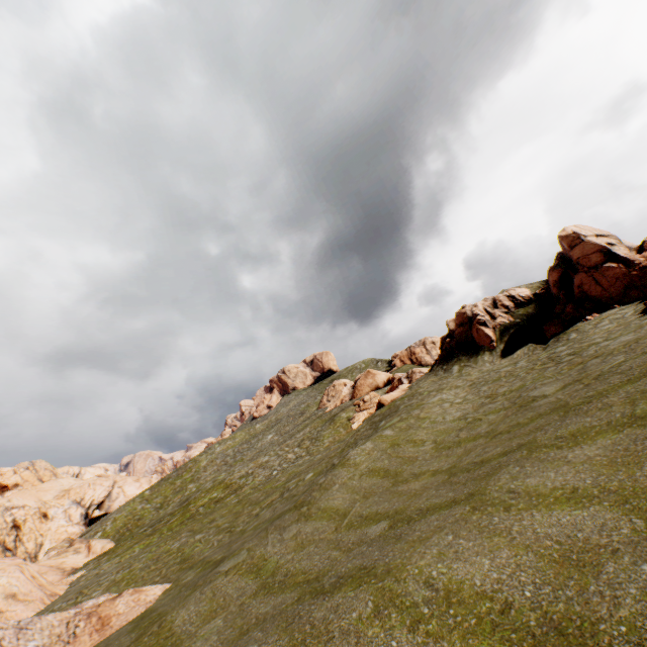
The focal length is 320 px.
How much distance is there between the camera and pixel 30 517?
199 feet

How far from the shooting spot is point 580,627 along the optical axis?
3.66 m

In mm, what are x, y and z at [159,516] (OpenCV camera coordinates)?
(-29183, 34212, 57469)

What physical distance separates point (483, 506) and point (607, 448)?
317 centimetres

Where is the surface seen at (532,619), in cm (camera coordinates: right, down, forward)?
(263, 373, 408)

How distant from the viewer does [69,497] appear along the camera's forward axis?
70688 millimetres

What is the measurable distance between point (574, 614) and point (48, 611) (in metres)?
34.1

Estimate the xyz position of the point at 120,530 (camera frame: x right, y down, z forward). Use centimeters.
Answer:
(-3628, 3701, 5791)

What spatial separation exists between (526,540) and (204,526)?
96.2 ft

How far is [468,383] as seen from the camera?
25188 mm

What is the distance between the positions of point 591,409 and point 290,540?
11.0 m

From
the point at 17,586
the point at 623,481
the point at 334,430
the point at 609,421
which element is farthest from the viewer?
the point at 334,430

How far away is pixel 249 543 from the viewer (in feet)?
44.9

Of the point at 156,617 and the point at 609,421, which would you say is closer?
the point at 609,421

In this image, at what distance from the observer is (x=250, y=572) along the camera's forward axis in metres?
10.9

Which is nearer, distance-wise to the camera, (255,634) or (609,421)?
(255,634)

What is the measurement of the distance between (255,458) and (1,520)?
44599 mm

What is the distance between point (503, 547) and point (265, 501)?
985 inches

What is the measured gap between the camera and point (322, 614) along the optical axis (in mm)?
5832

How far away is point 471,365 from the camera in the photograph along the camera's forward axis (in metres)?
29.6

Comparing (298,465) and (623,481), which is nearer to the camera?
(623,481)

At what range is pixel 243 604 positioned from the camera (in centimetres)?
899

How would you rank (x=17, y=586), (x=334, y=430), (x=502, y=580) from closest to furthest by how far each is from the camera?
(x=502, y=580)
(x=17, y=586)
(x=334, y=430)
